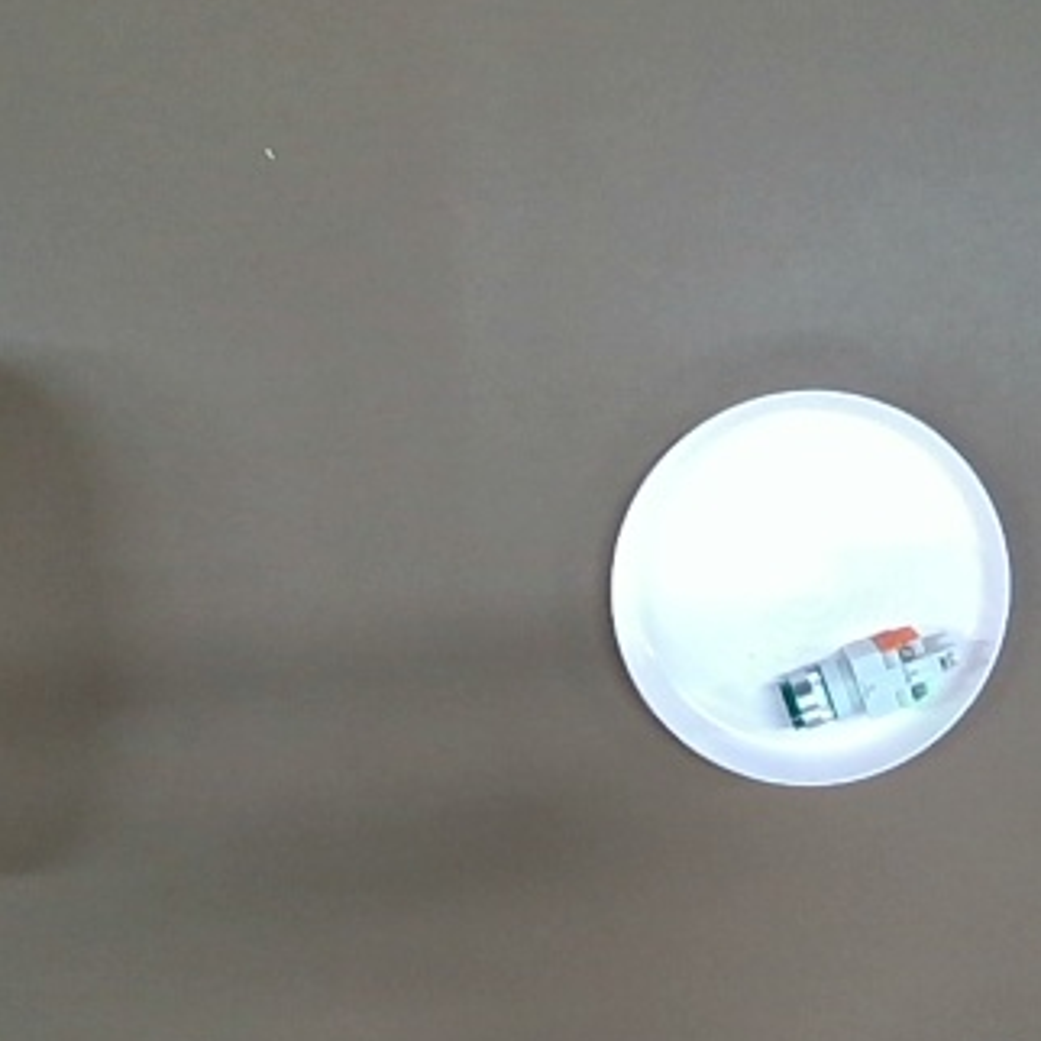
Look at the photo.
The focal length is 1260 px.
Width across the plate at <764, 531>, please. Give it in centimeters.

18.7

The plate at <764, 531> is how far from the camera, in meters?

0.592

